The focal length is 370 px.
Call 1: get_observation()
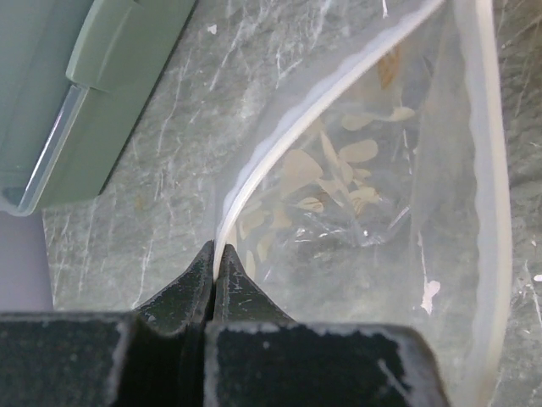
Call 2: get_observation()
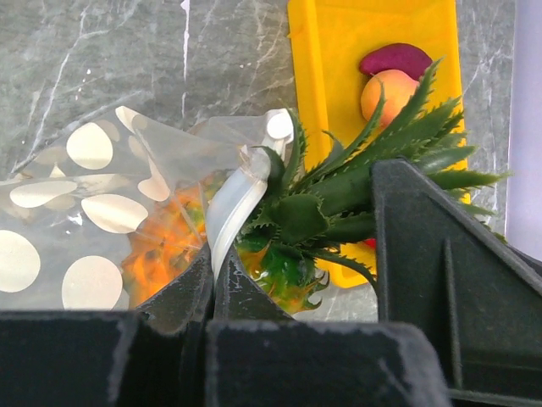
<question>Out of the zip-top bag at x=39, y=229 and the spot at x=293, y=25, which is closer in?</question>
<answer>zip-top bag at x=39, y=229</answer>
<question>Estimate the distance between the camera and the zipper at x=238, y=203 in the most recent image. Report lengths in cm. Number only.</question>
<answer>14.1</answer>
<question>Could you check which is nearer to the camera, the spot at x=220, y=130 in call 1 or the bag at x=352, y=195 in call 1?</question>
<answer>bag at x=352, y=195 in call 1</answer>
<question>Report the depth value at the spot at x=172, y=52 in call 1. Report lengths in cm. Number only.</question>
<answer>43.3</answer>
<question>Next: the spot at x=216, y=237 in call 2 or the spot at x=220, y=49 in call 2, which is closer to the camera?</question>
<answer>spot at x=216, y=237 in call 2</answer>
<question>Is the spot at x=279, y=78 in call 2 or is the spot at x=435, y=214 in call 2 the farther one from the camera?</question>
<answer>spot at x=279, y=78 in call 2</answer>
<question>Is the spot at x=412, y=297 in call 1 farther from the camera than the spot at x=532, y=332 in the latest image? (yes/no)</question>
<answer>yes</answer>
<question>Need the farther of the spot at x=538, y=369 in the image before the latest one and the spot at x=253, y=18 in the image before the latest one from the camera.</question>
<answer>spot at x=253, y=18 in the image before the latest one</answer>
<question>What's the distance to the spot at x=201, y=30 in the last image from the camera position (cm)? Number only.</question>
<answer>41.4</answer>
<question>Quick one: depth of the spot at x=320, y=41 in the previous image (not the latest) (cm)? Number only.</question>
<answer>37.4</answer>
